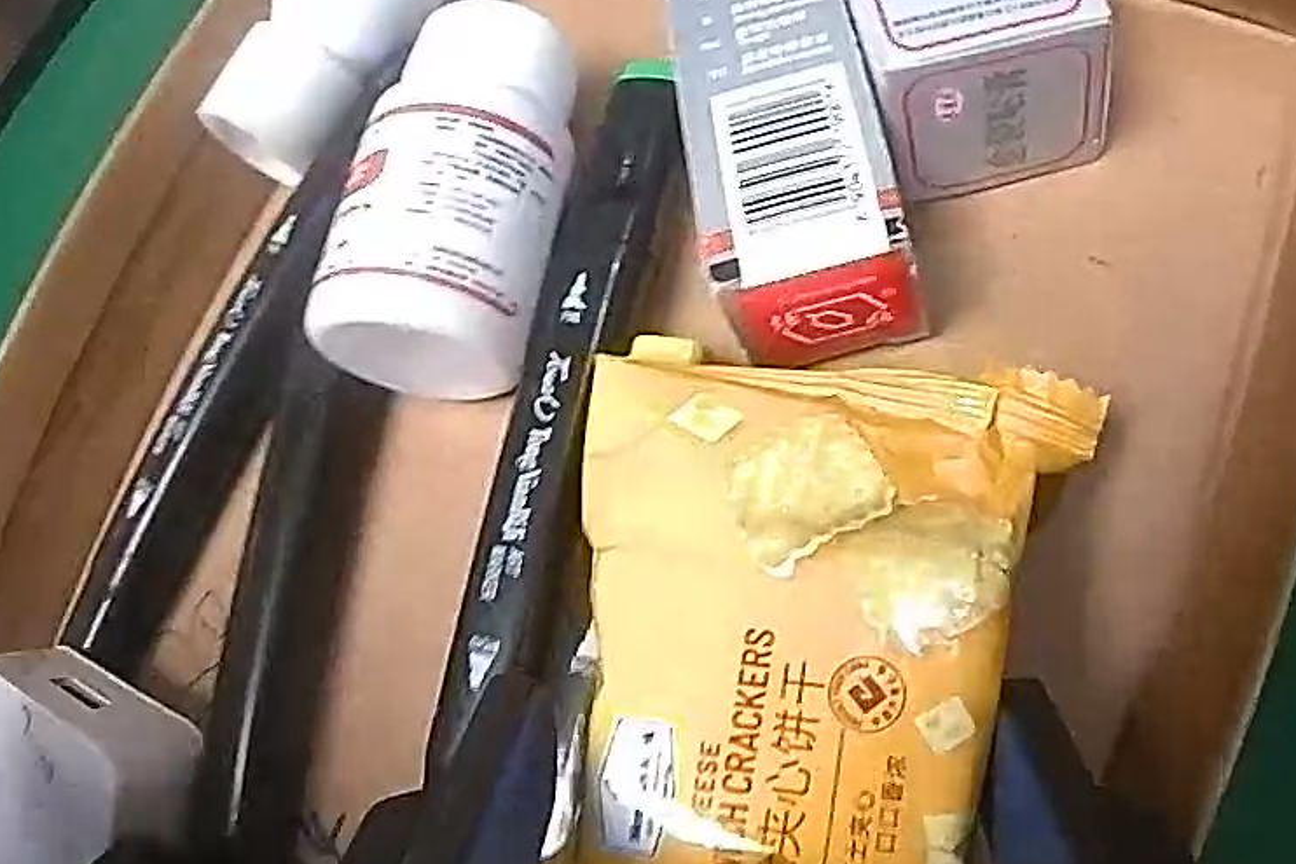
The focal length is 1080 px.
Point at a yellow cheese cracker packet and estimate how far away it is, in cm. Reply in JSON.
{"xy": [813, 636], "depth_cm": 10.0}
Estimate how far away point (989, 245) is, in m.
0.16
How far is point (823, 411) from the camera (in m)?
0.11
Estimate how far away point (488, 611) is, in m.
0.14
